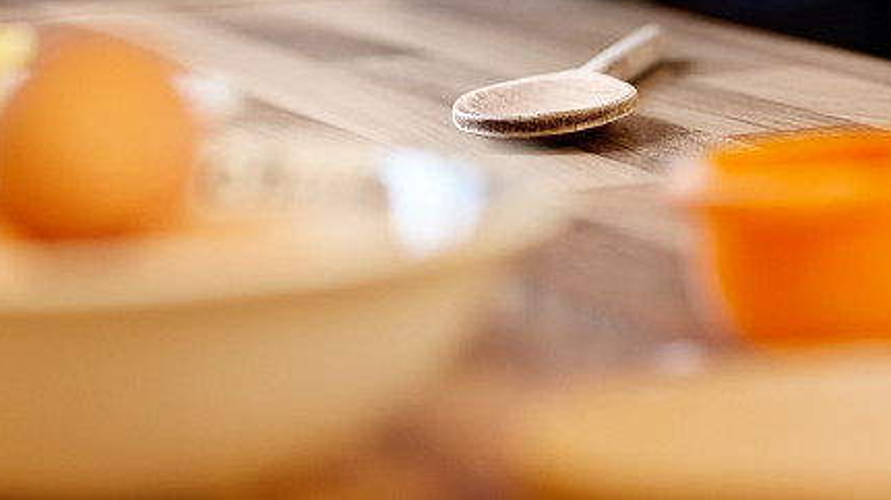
Give an estimate of the distance between the brown egg at <91, 143> and the orange plastic bowl at <869, 240>. Answer: 171 mm
Measure the spot at <447, 298> to the spot at <542, 151>, straight line. Answer: 243 mm
Need depth of the spot at <542, 151> from the camera. Answer: 959 mm
How much distance separates the camera from the brown egg at <91, 143>? Answer: 724 mm
Find the distance between the orange plastic bowl at <869, 240> and the camera. Answer: 758 mm
What's the distance from my viewpoint to the spot at <447, 298>? Answer: 717 mm
What is the distance between the camera and the spot at <232, 244>? Answer: 730 mm
